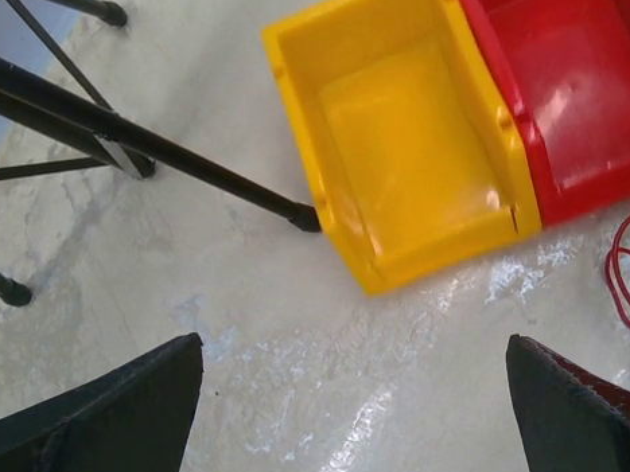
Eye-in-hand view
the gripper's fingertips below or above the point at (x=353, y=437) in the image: above
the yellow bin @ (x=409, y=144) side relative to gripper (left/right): right
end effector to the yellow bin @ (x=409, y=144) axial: 0.23 m
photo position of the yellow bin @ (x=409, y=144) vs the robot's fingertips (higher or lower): higher
